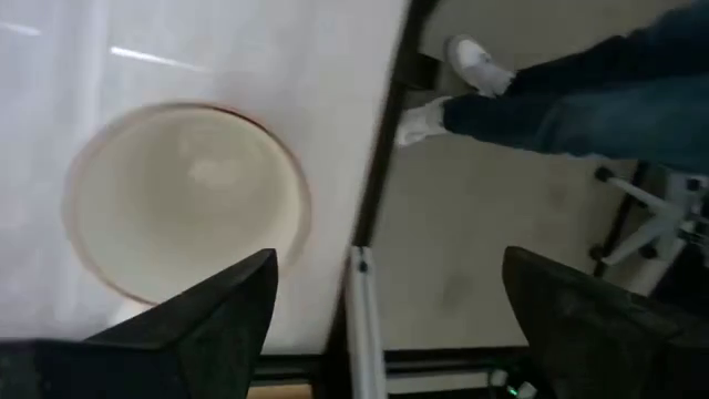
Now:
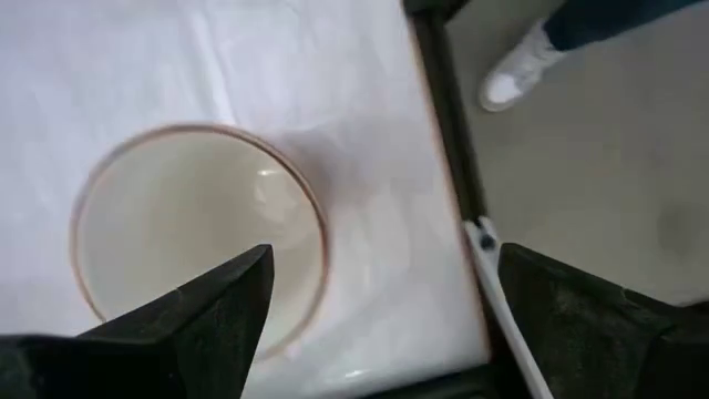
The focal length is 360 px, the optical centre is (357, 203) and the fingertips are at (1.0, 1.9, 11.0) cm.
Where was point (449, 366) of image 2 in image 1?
[293, 349]
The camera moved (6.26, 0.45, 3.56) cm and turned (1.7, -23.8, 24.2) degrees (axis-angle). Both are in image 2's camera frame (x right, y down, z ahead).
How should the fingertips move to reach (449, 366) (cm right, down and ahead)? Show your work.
Match in image 1: (293, 349)
Lens distortion: small
Without the rotation = (293, 349) rotated by (-1.7, 23.8, -24.2) degrees = (514, 351)
Parallax in x = 514 - 449 = 65 px
Pixels from centre = 514 - 357 = 157 px
Depth = (focal length × move right - pixels from centre × move ahead) / parallax = (360 × 6.26 - 157 × 3.56) / 65 = (2253.6 - 558.92) / 65 = 1694.68 / 65 = 26.1 cm
Right of the camera = (x - centre x) × depth / focal length = (449 - 357) × 26.1 / 360 = 6.7 cm
Down from the camera = (y - centre y) × depth / focal length = (366 - 203) × 26.1 / 360 = 11.8 cm
From the fingertips = (right, down, depth) - fingertips = (6.7, 11.8, 26.1) - (1.0, 1.9, 11.0) = (5.7, 9.9, 15.1) cm
Is that point where the fingertips would close? no
